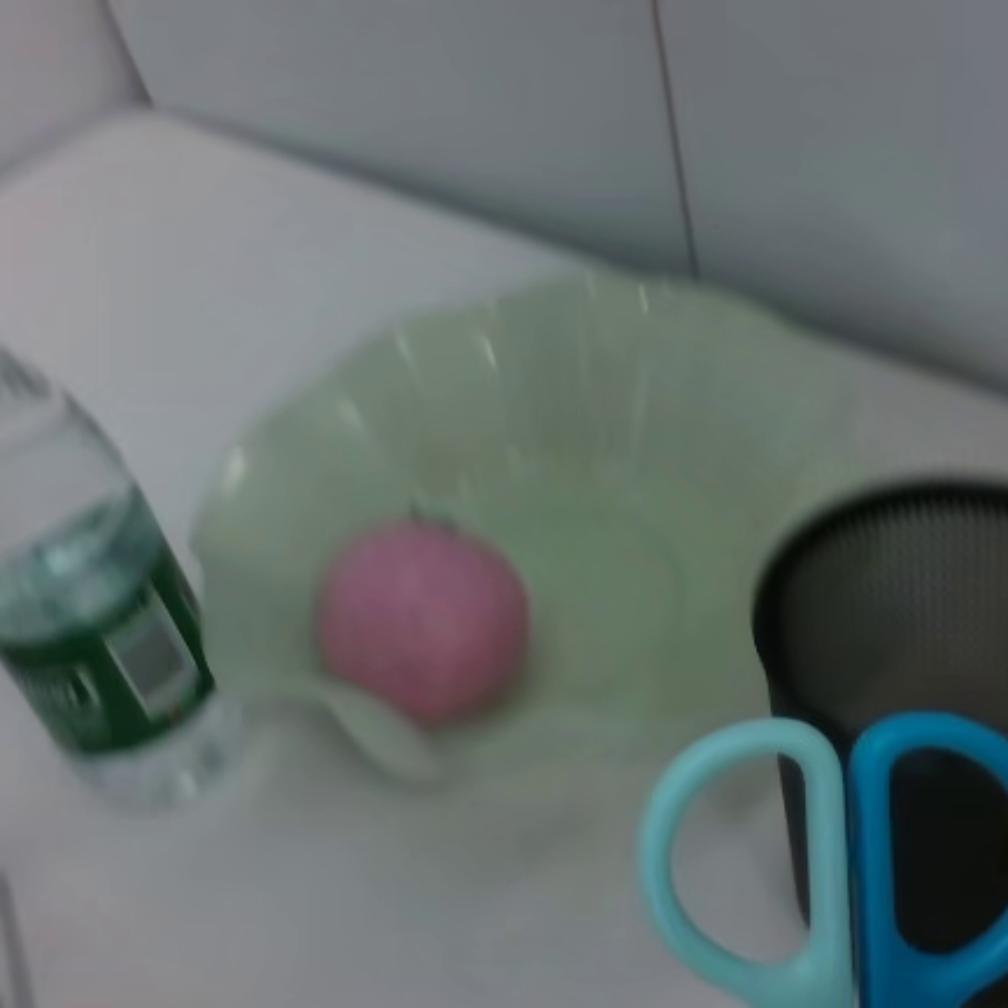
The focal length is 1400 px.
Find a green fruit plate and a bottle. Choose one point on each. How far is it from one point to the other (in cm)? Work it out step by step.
Green fruit plate: pixel (629, 431), depth ≈ 50.8 cm
Bottle: pixel (40, 534), depth ≈ 38.4 cm
Gap in the image plane ≈ 17.4 cm
Depth gap = 50.8 − 38.4 = 12.4 cm
Distance = √(gap in the image plane² + depth gap²) = √(17.4² + 12.4²) = 21.4 cm
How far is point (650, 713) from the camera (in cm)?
43.7
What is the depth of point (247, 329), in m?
0.647
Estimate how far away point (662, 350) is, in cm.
49.6
